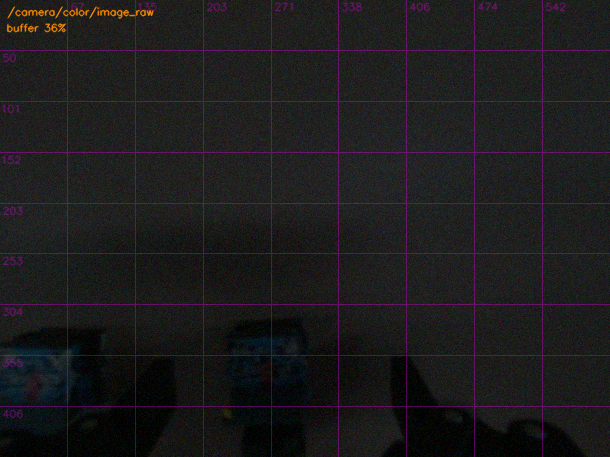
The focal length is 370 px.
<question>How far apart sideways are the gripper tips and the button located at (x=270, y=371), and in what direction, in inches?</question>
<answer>left by 0.2 in</answer>
